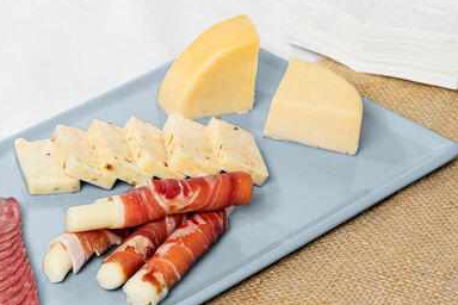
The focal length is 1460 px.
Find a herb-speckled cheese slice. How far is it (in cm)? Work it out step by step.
Position in the image: (236, 149)
Opposite edges: (209, 122), (265, 181)
Span in pixels = sqrt((265 - 209)**2 + (181 - 122)**2) = 81 px
Actual span ~ 5.8 cm
Distance from the camera = focal length * actual span / span in pixels = 1460 * 5.8 / 81 = 104.5 cm
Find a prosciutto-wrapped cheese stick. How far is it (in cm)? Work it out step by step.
Position in the image: (160, 200)
Opposite edges: (67, 219), (251, 184)
Span in pixels = sqrt((251 - 67)**2 + (219 - 184)**2) = 187 px
Actual span ~ 12.3 cm
Distance from the camera = focal length * actual span / span in pixels = 1460 * 12.3 / 187 = 96.0 cm
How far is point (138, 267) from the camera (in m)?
0.942
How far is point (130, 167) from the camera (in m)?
1.021
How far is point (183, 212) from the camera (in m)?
0.975
